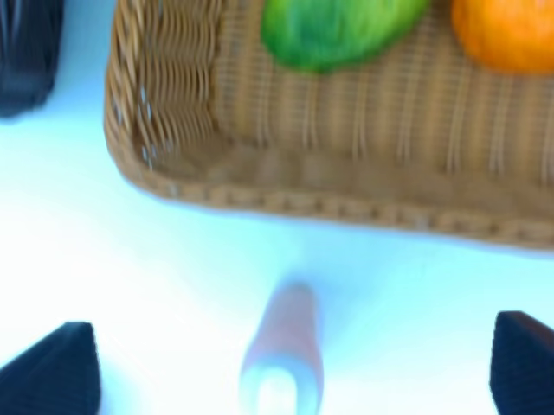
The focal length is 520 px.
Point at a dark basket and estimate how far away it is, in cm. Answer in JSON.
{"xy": [29, 22], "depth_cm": 23.5}
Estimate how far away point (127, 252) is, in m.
0.295
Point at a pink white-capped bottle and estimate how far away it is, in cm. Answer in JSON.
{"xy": [281, 373], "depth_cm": 17.9}
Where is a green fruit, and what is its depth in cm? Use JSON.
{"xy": [310, 35], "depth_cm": 21.9}
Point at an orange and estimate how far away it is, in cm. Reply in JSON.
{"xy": [506, 35], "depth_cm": 22.0}
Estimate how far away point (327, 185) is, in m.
0.230
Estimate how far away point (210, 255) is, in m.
0.293
